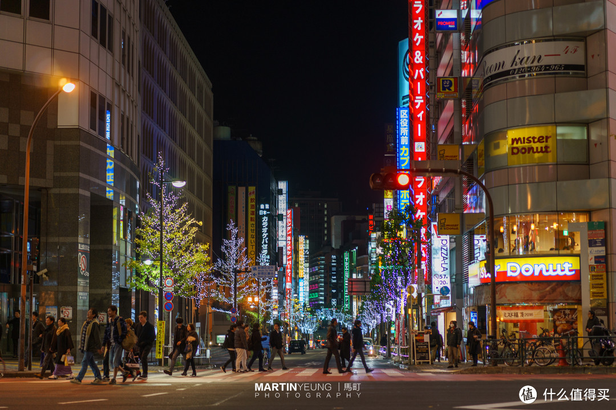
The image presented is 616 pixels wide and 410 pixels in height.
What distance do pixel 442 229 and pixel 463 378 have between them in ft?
68.3

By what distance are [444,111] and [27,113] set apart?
29924mm

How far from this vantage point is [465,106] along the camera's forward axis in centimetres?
4756

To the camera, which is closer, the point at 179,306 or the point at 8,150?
the point at 8,150

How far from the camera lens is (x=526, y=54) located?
37656mm

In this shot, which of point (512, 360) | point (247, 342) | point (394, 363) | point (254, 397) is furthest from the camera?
point (394, 363)

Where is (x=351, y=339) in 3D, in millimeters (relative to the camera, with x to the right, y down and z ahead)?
(1657, 5123, 30875)

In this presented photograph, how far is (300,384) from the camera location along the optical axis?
18922 millimetres

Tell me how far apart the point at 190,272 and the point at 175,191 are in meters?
27.9

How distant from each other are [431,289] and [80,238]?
24914 millimetres

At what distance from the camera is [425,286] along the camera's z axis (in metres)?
51.4

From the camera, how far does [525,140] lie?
37.4 meters

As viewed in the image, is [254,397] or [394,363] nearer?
[254,397]

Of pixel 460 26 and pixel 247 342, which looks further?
pixel 460 26

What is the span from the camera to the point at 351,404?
13.2m

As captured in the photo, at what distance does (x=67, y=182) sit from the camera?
3650cm

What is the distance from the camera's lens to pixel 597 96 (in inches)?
1423

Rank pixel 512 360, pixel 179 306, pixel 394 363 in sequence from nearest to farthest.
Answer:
pixel 512 360 → pixel 394 363 → pixel 179 306

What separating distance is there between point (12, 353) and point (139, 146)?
2446 centimetres

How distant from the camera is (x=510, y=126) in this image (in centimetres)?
3775

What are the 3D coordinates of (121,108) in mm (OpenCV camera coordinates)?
(-9859, -5103, 42906)

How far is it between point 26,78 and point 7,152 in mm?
3485

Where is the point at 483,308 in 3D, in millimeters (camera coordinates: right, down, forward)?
(9111, 5390, 42094)
